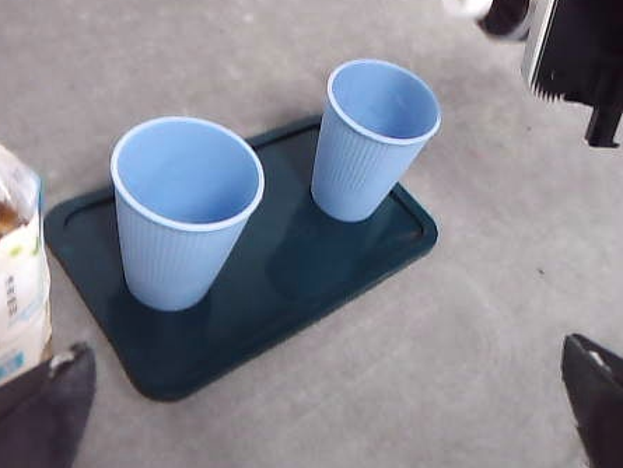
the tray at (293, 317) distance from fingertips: 0.321 metres
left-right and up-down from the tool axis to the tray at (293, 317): left 0.027 metres; down 0.156 metres
